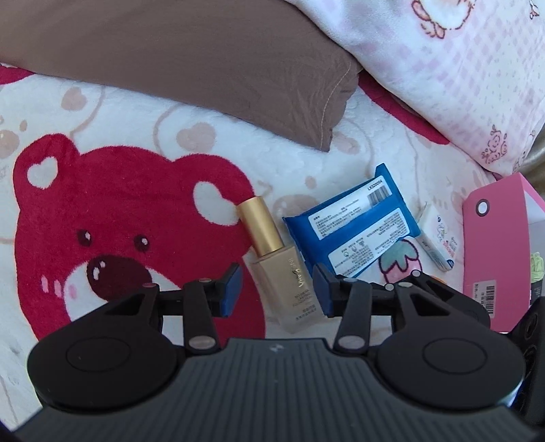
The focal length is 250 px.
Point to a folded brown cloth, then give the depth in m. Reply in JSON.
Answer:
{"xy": [204, 67], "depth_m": 0.185}

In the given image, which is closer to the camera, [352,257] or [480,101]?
[352,257]

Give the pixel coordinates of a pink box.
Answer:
(497, 252)

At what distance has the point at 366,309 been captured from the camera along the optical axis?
2.99 inches

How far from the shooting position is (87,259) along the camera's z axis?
15.6 cm

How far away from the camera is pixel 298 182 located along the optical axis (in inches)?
9.22

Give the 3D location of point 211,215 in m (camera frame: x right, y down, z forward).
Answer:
(-0.051, 0.004, 0.201)

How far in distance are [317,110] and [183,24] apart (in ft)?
0.483

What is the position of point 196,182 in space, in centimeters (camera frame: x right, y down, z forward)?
(-6.4, -2.2, 20.2)

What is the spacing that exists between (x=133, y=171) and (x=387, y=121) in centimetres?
28.9

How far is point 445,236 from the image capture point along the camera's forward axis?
25.7 centimetres

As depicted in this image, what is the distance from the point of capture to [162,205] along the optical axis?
18.8 cm

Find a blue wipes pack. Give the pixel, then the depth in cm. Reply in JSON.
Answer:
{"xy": [354, 234], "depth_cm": 22.2}

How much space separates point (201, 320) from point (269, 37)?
0.673 ft

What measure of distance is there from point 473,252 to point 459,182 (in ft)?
0.373

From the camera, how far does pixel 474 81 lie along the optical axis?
225 millimetres

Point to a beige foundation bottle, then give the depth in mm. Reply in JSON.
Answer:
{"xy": [284, 272], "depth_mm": 186}

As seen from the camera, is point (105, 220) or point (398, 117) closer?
point (105, 220)

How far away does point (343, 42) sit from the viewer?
0.182 meters

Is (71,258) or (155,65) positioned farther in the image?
(155,65)

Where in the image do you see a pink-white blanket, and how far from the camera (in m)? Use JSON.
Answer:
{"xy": [460, 67], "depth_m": 0.200}

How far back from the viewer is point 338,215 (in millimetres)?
221

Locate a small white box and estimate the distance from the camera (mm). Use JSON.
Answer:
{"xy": [439, 241], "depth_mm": 252}
